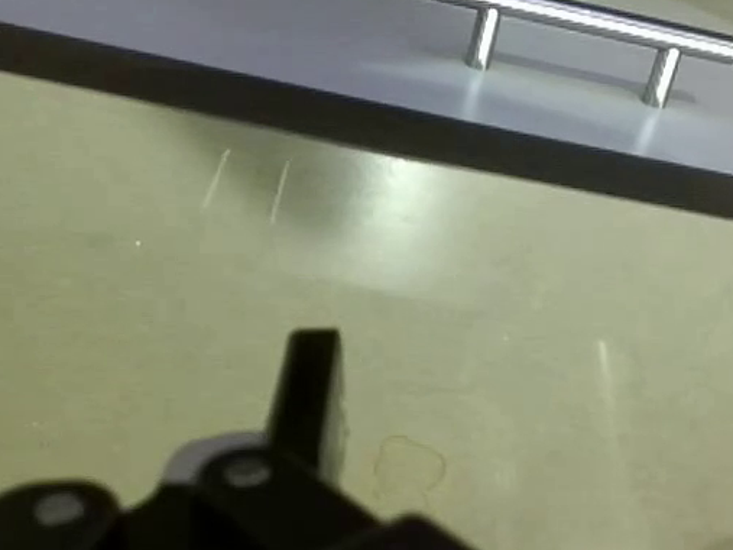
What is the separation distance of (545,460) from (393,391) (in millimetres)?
61

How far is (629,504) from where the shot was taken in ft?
1.254

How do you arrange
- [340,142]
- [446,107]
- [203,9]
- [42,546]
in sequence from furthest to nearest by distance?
[203,9] > [446,107] > [340,142] > [42,546]

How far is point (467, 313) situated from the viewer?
1.133ft

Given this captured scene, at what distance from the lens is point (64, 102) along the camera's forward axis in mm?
319

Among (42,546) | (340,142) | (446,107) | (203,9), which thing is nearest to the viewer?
(42,546)

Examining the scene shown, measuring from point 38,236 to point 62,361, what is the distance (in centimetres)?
4.7

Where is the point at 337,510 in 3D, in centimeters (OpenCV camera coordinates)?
(-0.3, 2.4, 10.8)

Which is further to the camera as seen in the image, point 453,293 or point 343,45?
point 343,45

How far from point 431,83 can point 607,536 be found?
18.0 centimetres

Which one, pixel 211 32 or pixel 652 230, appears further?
pixel 211 32

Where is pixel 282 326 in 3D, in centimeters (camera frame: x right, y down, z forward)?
(-2.7, 1.7, 35.1)

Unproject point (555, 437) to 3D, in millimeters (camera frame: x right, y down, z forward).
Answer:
(67, 57, 368)

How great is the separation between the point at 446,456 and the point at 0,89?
7.42 inches

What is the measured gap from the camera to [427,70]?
40.3 cm

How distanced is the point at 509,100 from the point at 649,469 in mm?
143

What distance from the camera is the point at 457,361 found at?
0.354m

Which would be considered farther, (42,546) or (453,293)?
(453,293)

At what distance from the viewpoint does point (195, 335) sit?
1.162ft

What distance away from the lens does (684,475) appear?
37.5cm

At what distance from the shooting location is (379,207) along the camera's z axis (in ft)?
1.078

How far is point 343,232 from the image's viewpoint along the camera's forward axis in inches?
13.12

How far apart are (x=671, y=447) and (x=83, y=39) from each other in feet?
0.800
